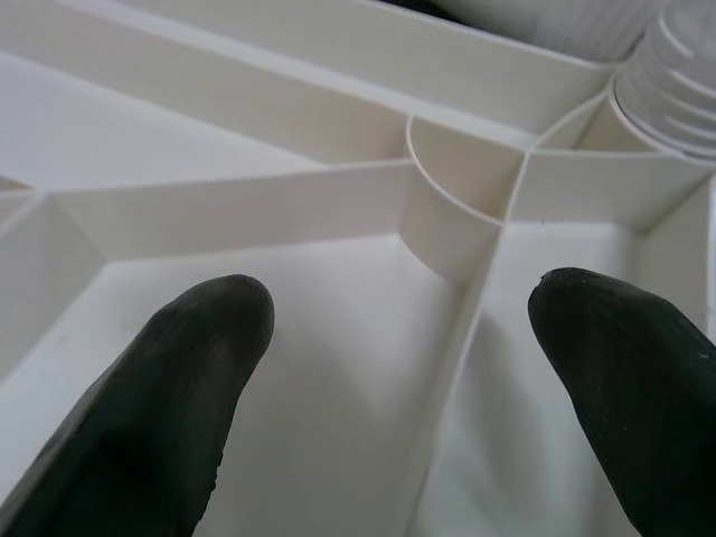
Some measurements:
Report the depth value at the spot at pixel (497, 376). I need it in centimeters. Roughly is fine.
Looks like 12 centimetres.

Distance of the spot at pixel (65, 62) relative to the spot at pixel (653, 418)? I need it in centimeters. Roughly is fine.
Somewhere around 25 centimetres.

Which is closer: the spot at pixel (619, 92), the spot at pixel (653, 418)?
Going with the spot at pixel (653, 418).

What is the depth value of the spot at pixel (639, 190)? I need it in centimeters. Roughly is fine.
Maybe 15 centimetres.

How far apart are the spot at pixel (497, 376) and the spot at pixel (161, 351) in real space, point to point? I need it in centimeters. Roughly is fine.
It comes to 9 centimetres.

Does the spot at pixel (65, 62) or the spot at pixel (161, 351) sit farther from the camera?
I think the spot at pixel (65, 62).

